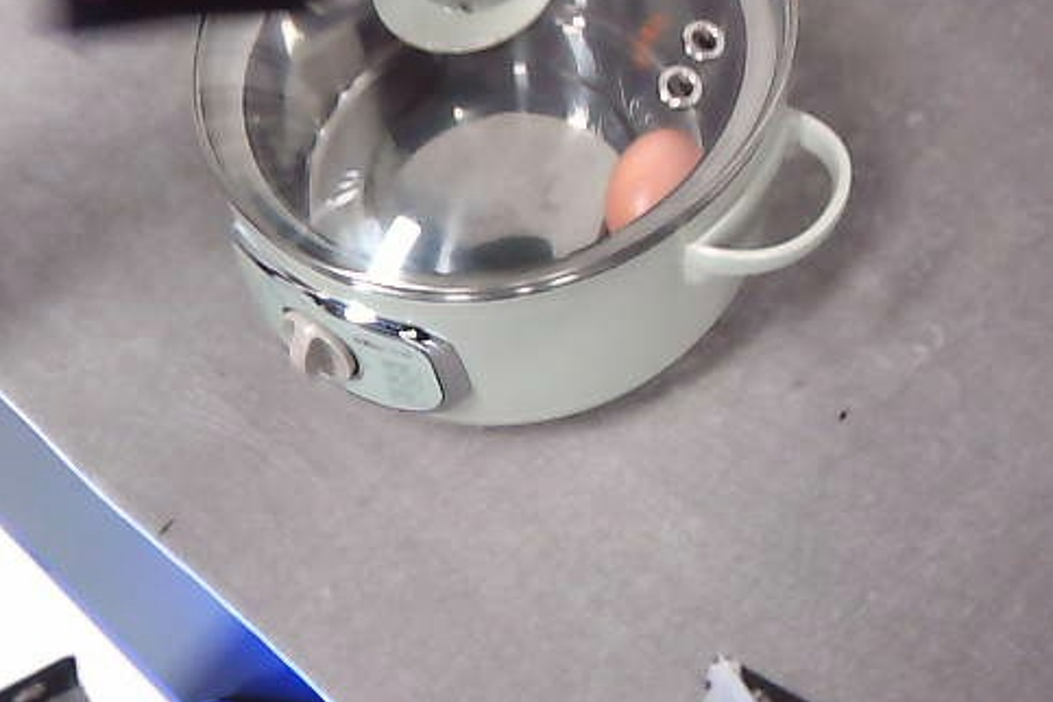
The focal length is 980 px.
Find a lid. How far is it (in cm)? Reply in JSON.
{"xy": [432, 134], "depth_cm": 51.7}
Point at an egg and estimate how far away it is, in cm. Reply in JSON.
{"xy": [659, 158], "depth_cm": 41.3}
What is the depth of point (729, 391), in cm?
47.1
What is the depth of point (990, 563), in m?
0.423
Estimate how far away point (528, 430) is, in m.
0.484
